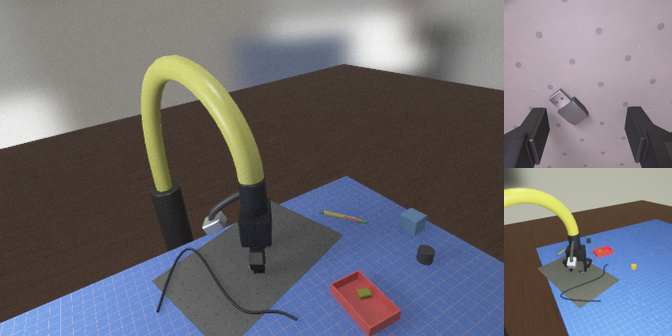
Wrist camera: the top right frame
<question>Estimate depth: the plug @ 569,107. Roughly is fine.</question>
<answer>11 cm</answer>
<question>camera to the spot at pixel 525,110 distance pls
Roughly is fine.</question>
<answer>12 cm</answer>
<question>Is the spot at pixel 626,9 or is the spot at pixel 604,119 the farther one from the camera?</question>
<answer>the spot at pixel 604,119</answer>
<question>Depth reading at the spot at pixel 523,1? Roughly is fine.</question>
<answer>8 cm</answer>
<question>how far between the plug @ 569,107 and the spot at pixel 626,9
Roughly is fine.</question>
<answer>7 cm</answer>
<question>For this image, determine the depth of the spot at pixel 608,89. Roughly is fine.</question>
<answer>11 cm</answer>
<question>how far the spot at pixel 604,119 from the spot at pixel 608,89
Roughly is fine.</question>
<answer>3 cm</answer>
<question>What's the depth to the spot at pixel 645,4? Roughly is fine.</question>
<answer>8 cm</answer>
